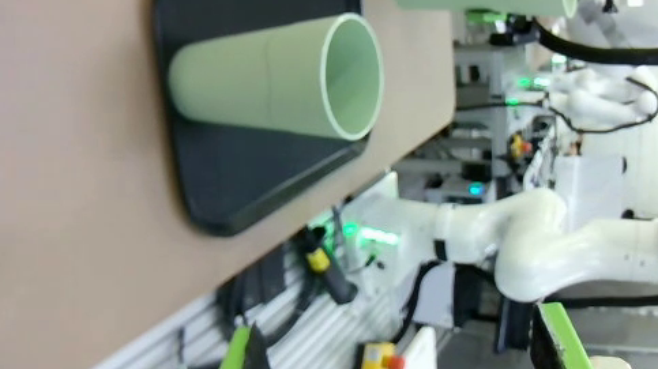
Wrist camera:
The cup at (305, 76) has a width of 7.3 centimetres.
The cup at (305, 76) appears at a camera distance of 30.8 centimetres.
